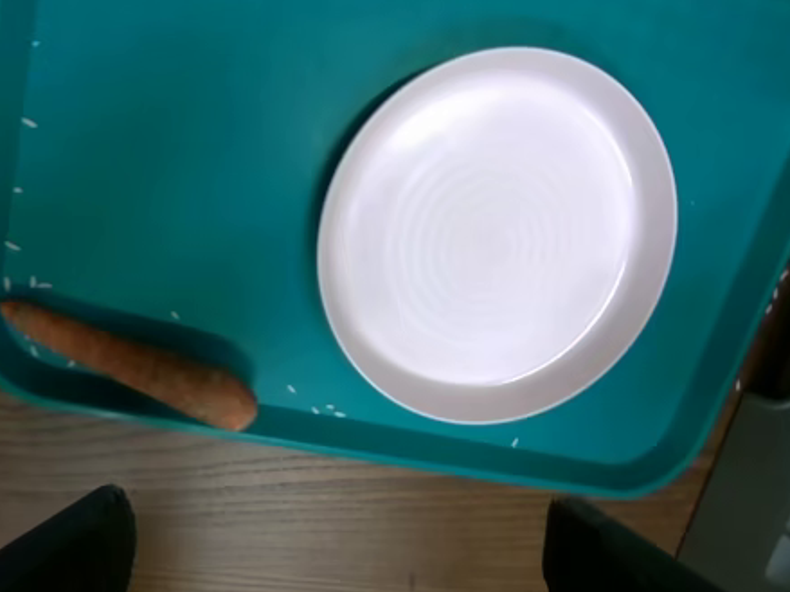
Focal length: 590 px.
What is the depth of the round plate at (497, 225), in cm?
30.6
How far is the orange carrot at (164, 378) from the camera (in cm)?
27.1
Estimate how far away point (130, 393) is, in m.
0.286
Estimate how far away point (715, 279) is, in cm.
33.7
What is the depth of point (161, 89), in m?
0.258
